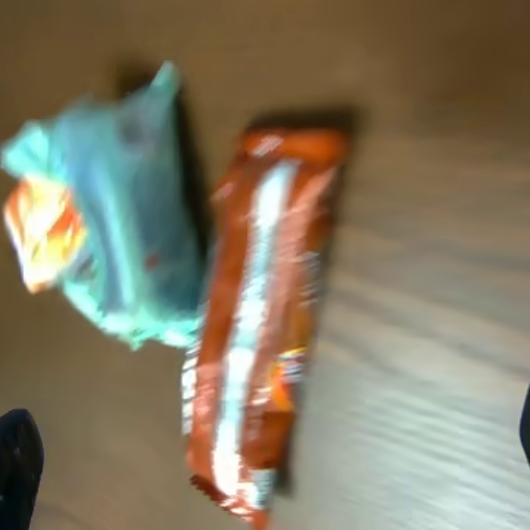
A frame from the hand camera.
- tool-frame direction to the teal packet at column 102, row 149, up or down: up
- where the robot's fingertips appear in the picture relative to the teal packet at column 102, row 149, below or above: below
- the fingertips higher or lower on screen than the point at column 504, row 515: higher
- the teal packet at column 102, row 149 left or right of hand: left
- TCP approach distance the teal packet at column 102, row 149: 12.7 centimeters
